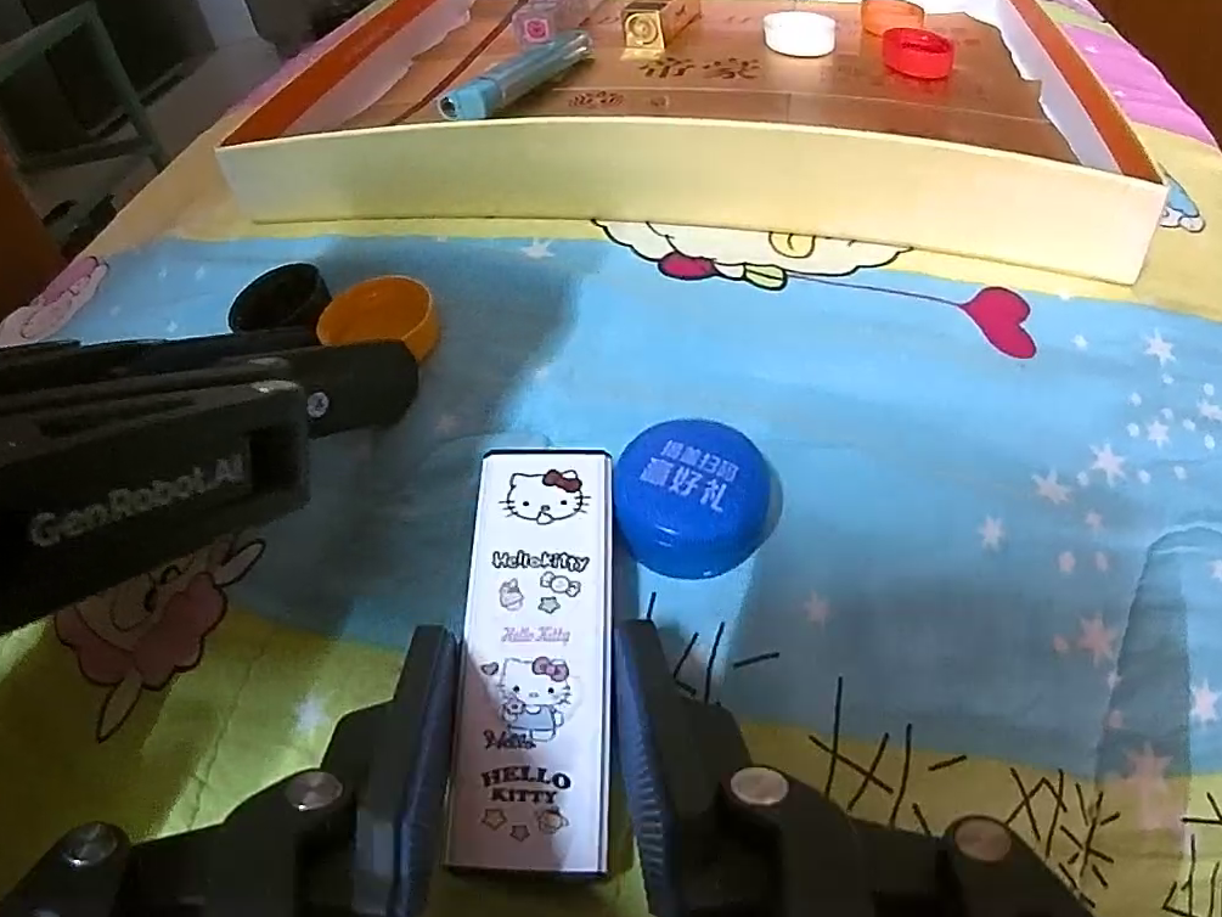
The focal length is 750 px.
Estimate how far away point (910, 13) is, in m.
0.264
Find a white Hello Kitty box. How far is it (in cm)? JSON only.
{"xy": [541, 652], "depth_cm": 11.8}
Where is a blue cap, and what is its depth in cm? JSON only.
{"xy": [699, 500], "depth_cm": 13.1}
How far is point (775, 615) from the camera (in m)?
0.127
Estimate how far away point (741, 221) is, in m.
0.196
